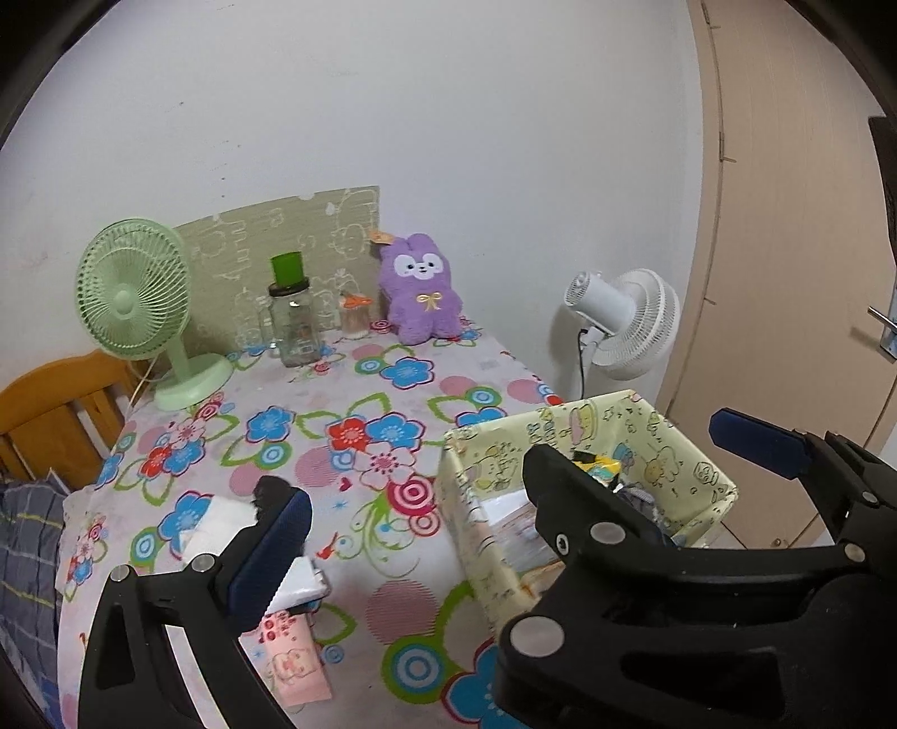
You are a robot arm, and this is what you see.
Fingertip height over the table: 0.166 metres
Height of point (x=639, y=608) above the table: 0.211 metres
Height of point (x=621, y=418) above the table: 0.070 metres
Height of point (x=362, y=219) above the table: 0.215 metres
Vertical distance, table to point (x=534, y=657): 0.218 metres
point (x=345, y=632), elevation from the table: 0.000 metres
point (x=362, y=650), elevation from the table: 0.000 metres
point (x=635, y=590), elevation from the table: 0.213 metres
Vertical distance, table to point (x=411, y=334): 0.020 metres
